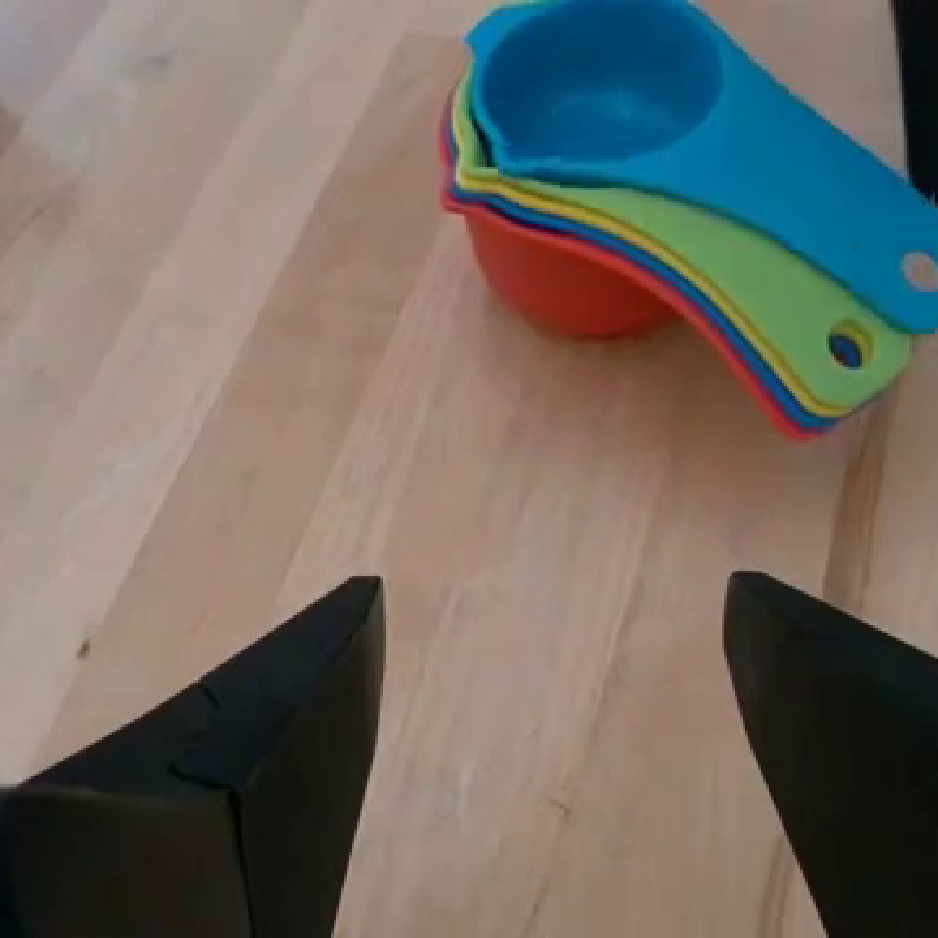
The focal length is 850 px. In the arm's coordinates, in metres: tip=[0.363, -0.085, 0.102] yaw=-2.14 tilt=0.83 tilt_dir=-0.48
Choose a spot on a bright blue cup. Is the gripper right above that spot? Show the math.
Bright blue cup: at (608, 95)
Going straight down, the gripper lands at: (573, 757)
Gap right in the image ~ 0.019 m
Gap up in the image ~ 0.169 m
Image right, in the arm's axes = (cos(yaw), sin(yaw)) = (cos(-2.14), sin(-2.14)) = (-0.539, -0.842)
Image up, in the arm's axes = (-sin(yaw), cos(yaw)) = (0.842, -0.539)
Move = gap right * image right + gap up * image up = 0.019 * (-0.539, -0.842) + 0.169 * (0.842, -0.539) = (0.132, -0.107) m
Goal = tip + move = (0.363, -0.085) + (0.132, -0.107) = (0.495, -0.192) m
Distance to move = sqrt(0.132**2 + (-0.107)**2) = 0.170 m
Lined up (within 0.02 m)? 0.170 >= 0.02, so no
